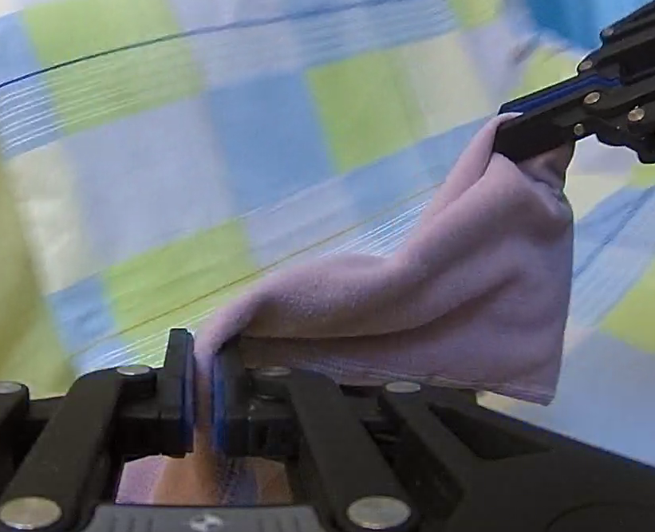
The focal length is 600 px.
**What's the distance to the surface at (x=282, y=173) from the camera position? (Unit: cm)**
74.0 centimetres

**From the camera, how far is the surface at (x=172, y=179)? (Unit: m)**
0.633 metres

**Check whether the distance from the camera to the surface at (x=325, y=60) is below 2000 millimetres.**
Yes

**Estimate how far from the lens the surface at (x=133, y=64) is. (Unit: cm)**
59.7 centimetres

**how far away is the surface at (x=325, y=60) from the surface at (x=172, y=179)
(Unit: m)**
0.302 metres

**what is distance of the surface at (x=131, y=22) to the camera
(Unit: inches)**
23.6 inches

